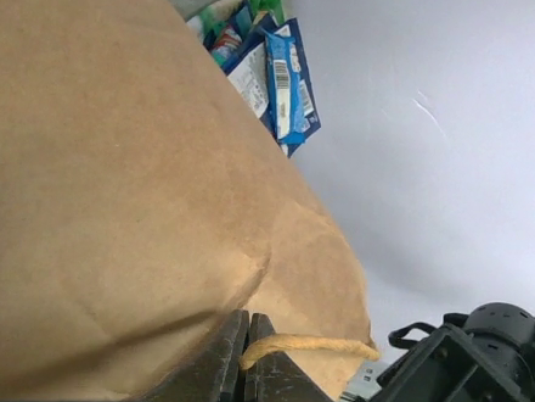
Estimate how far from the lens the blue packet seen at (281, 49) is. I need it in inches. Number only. 20.5
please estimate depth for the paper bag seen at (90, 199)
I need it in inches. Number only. 5.3
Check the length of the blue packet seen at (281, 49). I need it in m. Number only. 0.119
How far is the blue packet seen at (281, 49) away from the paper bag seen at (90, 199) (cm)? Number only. 44.7
